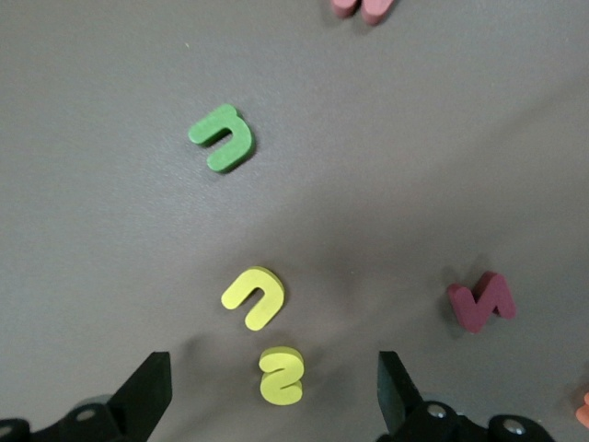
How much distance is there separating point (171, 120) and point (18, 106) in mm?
70

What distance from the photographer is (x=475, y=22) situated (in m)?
0.16

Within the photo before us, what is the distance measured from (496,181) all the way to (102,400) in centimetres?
20.9

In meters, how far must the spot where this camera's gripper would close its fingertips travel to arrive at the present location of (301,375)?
0.01

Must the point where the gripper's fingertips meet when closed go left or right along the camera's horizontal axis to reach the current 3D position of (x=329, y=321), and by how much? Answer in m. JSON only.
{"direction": "right", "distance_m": 0.026}

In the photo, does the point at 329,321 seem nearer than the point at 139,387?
No

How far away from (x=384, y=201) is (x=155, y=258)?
0.11 meters

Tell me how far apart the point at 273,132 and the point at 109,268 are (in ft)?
0.33

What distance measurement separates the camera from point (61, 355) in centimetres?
16.7

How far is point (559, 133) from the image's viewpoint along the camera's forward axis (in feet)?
0.53

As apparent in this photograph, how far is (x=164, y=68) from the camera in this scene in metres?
0.16

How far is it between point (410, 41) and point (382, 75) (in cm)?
2.0

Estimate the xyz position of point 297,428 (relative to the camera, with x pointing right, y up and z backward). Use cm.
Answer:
(0.0, -9.7, -16.9)

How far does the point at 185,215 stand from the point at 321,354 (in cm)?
9.0

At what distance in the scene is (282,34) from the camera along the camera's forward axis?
159 millimetres

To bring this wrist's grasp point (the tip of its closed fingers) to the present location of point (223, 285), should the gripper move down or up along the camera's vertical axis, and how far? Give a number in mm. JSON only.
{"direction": "up", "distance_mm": 34}

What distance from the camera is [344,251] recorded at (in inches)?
6.48

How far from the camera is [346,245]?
164mm

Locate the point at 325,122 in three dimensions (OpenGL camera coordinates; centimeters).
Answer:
(1.3, 4.7, -16.1)

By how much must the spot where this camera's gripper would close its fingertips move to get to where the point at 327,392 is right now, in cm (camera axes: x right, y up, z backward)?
(2.4, -1.7, -0.4)

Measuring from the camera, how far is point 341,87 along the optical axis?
16.0cm

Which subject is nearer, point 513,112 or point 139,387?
point 139,387

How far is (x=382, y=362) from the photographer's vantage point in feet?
0.46

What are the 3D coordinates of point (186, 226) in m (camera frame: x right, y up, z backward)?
(-0.051, 0.000, -0.164)
